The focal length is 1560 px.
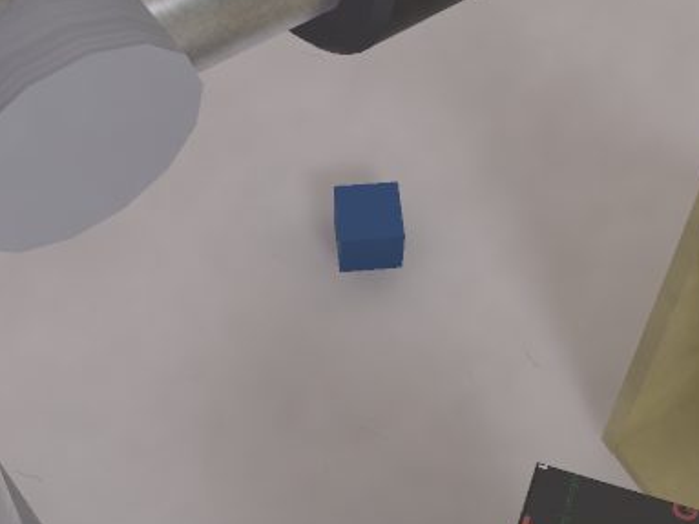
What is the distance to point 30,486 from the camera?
0.69 meters

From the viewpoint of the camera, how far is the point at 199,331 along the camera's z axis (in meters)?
0.72

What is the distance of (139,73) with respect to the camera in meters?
0.29

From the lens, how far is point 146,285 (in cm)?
73.3
